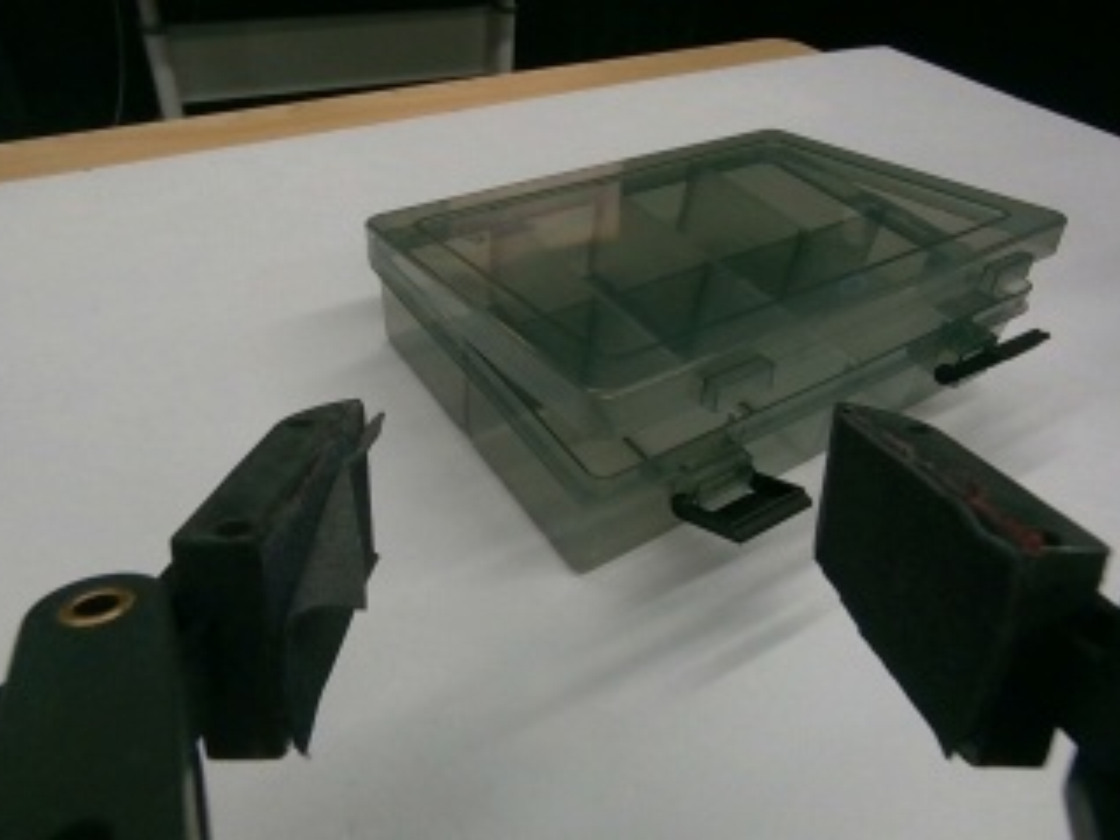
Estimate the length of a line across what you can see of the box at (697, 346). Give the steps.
Actual size ≈ 19.6 cm
Edges: (442, 402), (1027, 274)
Apparent size = √((1027 − 442)² + (402 − 274)²) = 599 px
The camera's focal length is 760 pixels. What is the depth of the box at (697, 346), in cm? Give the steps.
Depth = focal length × actual size / apparent size = 760 × 19.6 / 599 = 24.9 cm
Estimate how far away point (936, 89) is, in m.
0.561
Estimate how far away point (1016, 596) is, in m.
0.067
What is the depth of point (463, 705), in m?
0.182
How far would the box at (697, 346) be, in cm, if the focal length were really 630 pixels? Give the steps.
Depth = focal length × actual size / apparent size = 630 × 19.6 / 599 = 20.6 cm
